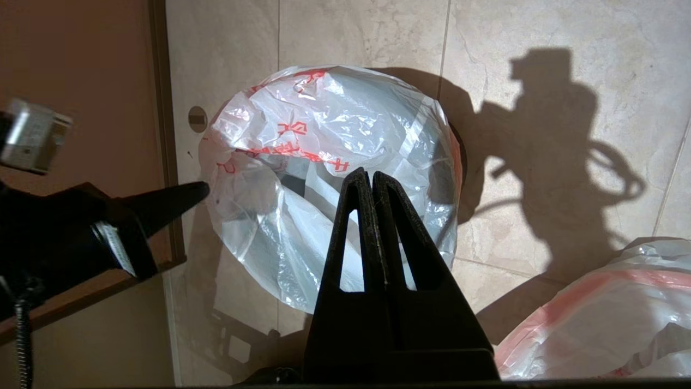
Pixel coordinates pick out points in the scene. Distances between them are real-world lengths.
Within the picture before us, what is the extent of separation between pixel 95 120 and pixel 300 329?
602 mm

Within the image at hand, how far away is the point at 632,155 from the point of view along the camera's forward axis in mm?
454

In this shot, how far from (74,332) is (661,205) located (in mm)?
1110

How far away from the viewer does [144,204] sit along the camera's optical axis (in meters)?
0.286

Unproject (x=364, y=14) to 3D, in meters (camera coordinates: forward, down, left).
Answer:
(0.577, -0.295, -0.030)

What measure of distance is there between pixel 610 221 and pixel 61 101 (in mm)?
921

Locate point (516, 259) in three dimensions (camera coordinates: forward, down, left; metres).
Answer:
(0.543, 0.101, -0.264)

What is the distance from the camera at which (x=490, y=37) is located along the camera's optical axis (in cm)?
50.3

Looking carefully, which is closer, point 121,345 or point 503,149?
point 503,149

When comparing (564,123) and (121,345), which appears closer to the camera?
(564,123)

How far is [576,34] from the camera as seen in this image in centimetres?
45.7

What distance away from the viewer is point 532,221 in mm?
523

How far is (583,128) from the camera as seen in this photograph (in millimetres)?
473

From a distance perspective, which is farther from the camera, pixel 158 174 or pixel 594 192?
pixel 158 174

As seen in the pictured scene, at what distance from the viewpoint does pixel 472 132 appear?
539mm

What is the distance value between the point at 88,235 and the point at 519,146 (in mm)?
520

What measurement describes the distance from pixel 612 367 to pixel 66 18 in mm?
991

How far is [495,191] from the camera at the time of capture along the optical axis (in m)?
0.540

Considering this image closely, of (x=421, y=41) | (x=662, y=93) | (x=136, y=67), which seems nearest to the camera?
(x=662, y=93)

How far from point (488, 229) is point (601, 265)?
0.155 m

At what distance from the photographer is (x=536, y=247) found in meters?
0.527

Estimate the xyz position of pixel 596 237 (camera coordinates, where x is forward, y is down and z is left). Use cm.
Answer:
(48.8, 6.0, -35.0)

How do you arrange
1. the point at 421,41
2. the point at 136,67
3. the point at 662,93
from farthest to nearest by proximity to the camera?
the point at 136,67 > the point at 421,41 > the point at 662,93
